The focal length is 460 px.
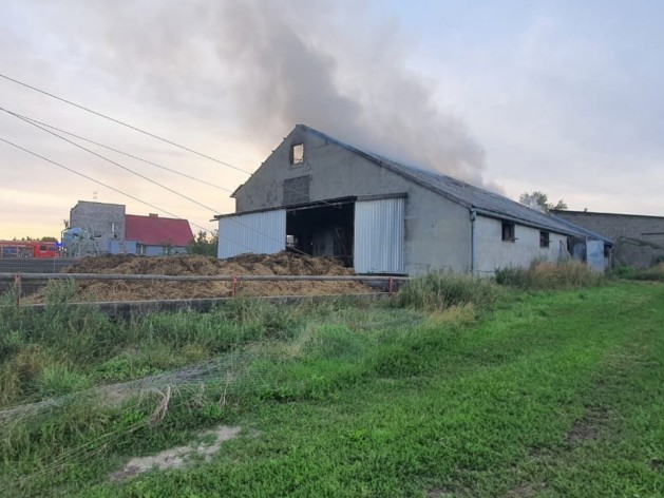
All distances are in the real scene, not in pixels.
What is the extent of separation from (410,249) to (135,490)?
13.5m

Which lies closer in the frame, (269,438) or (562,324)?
(269,438)

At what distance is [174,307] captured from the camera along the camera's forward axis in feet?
24.6

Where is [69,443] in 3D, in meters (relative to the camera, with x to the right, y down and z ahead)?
(-1.84, 1.38, 3.44)

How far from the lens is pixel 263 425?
375 cm

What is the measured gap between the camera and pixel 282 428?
364 cm

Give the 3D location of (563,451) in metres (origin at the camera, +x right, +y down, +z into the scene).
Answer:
(1.61, 1.41, 3.06)

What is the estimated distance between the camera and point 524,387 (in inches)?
173

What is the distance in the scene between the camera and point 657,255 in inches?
1039

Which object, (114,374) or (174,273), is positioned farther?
(174,273)

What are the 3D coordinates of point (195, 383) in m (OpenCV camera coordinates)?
(-1.25, 1.25, 4.40)

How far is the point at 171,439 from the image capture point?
3571 mm

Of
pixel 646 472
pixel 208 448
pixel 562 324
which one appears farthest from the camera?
pixel 562 324

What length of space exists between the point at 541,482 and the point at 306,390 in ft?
7.69

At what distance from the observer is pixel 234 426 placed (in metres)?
3.79

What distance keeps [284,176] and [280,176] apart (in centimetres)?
29

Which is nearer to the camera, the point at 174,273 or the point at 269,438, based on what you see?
the point at 269,438

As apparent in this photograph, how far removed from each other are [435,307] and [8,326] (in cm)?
694

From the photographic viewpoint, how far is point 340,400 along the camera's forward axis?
4.34m

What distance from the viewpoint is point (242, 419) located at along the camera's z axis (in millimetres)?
3914

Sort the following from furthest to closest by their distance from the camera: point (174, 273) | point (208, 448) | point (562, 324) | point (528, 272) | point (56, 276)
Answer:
point (528, 272) > point (174, 273) > point (562, 324) > point (56, 276) > point (208, 448)

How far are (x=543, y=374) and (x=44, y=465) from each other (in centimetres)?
449

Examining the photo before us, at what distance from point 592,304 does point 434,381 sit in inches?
332
